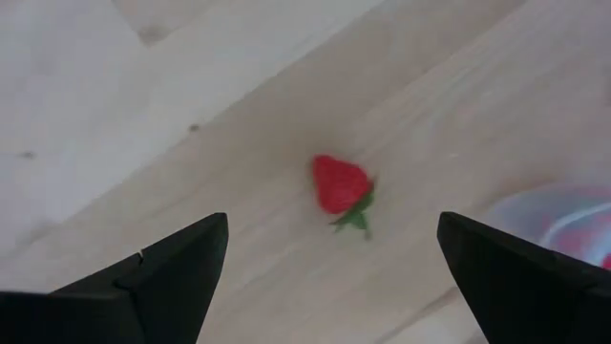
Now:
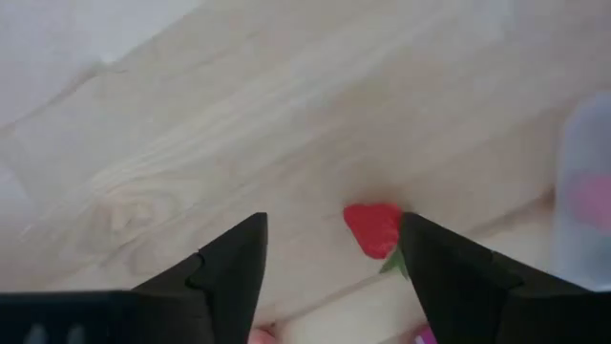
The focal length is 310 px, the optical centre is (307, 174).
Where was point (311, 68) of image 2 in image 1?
[272, 200]
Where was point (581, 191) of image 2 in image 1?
hidden
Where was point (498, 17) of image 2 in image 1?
[426, 142]
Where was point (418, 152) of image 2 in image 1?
[374, 256]
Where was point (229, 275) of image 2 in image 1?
on the gripper
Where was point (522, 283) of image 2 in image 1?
on the gripper
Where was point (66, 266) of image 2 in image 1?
out of view
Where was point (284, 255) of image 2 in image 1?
out of view
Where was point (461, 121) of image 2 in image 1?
[406, 226]
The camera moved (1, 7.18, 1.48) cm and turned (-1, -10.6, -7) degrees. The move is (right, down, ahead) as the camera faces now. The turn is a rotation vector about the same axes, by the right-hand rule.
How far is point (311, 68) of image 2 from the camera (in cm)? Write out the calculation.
Match in image 1: (272, 200)
Lens distortion: small
Without the rotation = (272, 200) rotated by (1, 10.6, 7) degrees = (327, 194)
Disparity in y = 194 - 68 = 126 px
Pixels from centre = 194 - 174 = 20 px
Depth = (focal length * move down - pixels from centre * move ahead) / disparity = (310 * 7.18 - 20 * 1.48) / 126 = (2225.8 - 29.6) / 126 = 2196.2 / 126 = 17.4 cm
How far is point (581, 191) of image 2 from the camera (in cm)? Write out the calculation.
Match in image 1: hidden, so can't triangulate
Depth: about 18.2 cm
